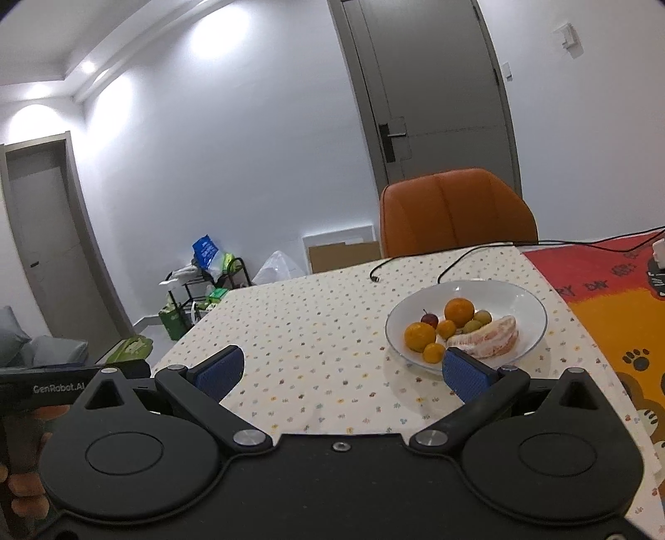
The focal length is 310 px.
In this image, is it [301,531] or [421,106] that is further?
[421,106]

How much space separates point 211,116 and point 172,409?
2.17m

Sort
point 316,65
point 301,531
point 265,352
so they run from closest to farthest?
point 301,531
point 265,352
point 316,65

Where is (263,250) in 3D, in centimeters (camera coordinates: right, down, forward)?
(-53.6, -17.0, 206.4)

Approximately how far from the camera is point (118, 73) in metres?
1.67

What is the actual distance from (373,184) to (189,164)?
4.236ft

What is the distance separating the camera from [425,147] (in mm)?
1646

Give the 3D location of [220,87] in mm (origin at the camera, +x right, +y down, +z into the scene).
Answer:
(-804, -1238, 1665)

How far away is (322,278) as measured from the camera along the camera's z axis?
2.302 ft

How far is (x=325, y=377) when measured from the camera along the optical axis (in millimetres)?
383

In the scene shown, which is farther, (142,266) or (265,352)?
(142,266)

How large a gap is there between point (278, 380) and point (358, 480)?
37.6cm

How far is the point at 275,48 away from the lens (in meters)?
1.52

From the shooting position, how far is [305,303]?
23.68 inches

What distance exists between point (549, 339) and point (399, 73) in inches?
67.33

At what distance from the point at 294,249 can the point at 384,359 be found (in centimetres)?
170.6

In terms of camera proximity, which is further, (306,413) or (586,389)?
(306,413)

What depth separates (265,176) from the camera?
1865 mm

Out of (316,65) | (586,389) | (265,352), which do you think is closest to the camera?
(586,389)

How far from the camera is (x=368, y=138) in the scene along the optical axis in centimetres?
168.0

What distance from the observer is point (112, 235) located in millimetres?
2262

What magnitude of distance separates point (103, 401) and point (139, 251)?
2780 mm

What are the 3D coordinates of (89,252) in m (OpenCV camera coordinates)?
(-2.268, -0.202, 2.104)
